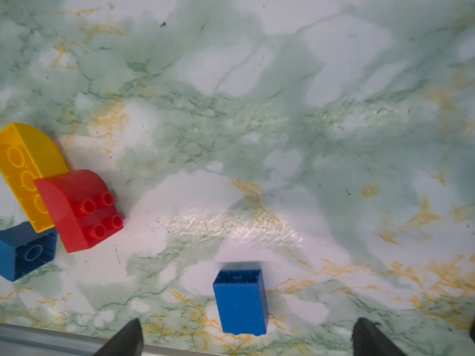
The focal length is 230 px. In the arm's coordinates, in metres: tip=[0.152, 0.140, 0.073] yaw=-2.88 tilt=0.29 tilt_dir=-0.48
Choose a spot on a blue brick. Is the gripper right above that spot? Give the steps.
Blue brick: at (238, 286)
Where the gripper would land: (264, 253)
Offset right in the picture ≈ -0.014 m
Offset up in the picture ≈ -0.017 m
Picture right, in the arm's axes = (cos(yaw), sin(yaw)) = (cos(-2.88), sin(-2.88)) = (-0.966, -0.259)
Picture up, in the arm's axes = (-sin(yaw), cos(yaw)) = (0.259, -0.966)
Move = offset right × picture right + offset up × picture up = -0.014 × (-0.966, -0.259) + (-0.017) × (0.259, -0.966) = (0.009, 0.020) m
Goal = tip + move = (0.152, 0.140) + (0.009, 0.020) = (0.161, 0.160) m
Length of the move = √(0.009² + 0.020²) = 0.022 m
Lined up (within 0.02 m)? 0.022 ≥ 0.02, so no
